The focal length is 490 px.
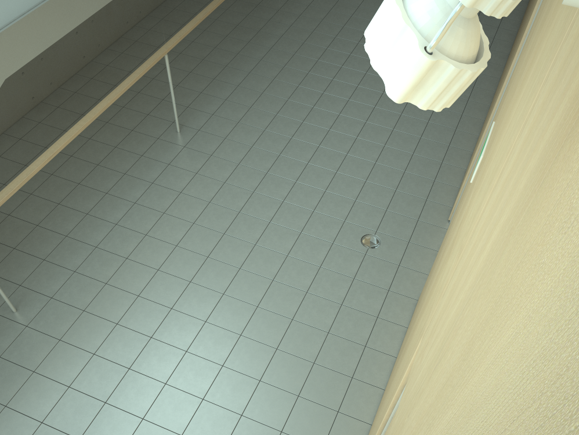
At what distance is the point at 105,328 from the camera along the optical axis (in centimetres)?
393

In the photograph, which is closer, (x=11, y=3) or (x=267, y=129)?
(x=11, y=3)

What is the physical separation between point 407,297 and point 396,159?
1.88 m

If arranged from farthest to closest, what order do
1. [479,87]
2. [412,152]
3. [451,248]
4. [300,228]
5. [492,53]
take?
[492,53]
[479,87]
[412,152]
[300,228]
[451,248]

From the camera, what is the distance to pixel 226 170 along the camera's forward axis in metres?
5.44

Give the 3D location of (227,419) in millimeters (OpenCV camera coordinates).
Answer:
(-459, 1429, 3369)

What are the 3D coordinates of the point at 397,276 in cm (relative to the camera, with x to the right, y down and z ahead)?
(97, 51, 447)

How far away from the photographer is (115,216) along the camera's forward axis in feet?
16.0

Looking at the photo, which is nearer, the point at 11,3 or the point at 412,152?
the point at 11,3

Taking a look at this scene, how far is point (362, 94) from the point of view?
656 cm

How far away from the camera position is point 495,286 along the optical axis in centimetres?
56

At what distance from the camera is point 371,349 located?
3868 mm

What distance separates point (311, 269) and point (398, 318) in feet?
2.93

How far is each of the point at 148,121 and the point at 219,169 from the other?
114 cm

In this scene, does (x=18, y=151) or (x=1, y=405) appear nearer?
(x=1, y=405)

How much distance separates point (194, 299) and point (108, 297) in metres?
0.72

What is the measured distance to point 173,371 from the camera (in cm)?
365

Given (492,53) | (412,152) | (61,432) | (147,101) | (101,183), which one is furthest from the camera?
(492,53)

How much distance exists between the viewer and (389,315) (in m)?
4.13

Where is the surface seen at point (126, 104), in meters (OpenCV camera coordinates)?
(-1.86, -1.22, 6.22)

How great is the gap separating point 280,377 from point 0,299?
2453mm

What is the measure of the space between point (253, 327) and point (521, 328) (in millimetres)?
3743

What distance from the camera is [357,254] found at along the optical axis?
4.65 meters
